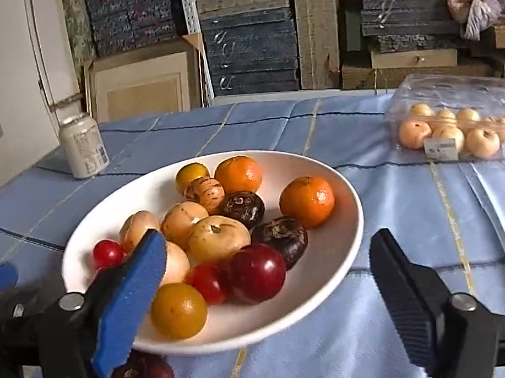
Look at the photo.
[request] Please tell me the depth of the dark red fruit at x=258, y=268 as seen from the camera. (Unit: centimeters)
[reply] about 20.3 cm
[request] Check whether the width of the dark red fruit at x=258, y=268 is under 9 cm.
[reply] yes
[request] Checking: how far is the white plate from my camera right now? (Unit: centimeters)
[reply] about 20.1 cm
